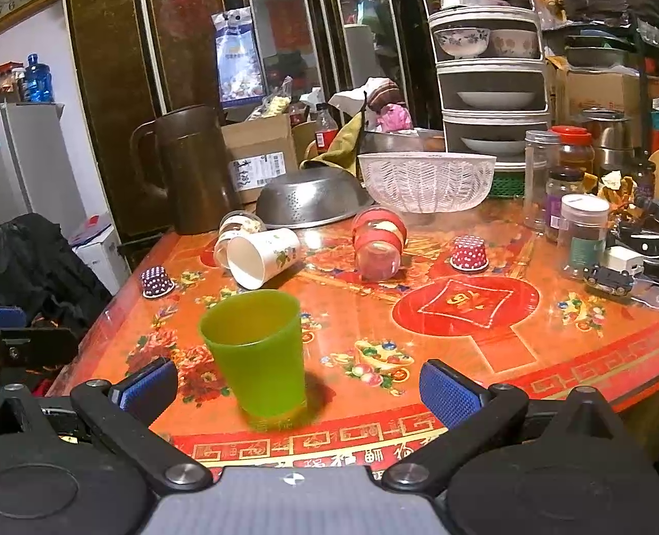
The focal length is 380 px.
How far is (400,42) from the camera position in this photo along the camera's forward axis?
1.215 m

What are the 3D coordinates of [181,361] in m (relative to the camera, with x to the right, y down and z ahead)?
(-0.151, 0.097, 0.362)

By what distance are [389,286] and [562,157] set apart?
1.189 feet

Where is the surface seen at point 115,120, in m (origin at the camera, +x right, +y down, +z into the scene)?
(-0.764, -0.539, 1.151)

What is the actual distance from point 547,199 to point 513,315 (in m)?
0.214

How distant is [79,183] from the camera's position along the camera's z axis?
164.3 centimetres

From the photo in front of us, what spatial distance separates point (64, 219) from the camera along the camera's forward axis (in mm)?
1432

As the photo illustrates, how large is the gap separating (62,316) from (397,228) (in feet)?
3.536

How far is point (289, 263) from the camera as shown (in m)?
0.494

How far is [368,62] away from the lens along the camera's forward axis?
1246mm

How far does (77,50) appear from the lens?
1.000m

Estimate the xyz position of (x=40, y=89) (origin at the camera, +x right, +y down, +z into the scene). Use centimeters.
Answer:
(-140.8, -90.2, 132.8)

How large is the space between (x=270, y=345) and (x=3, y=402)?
0.588ft

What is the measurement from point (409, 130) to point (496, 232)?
0.397 m

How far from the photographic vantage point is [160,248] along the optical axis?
70.4 cm

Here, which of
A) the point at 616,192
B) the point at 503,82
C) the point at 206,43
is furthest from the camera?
the point at 206,43

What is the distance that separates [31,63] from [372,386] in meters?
2.116

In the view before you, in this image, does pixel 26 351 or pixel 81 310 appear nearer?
pixel 26 351

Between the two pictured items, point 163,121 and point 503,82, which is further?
point 163,121

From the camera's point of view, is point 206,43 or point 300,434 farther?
point 206,43

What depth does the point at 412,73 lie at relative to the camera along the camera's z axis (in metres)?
1.270

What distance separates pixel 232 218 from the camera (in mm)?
543

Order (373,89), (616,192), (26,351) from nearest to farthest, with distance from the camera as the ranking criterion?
1. (26,351)
2. (616,192)
3. (373,89)
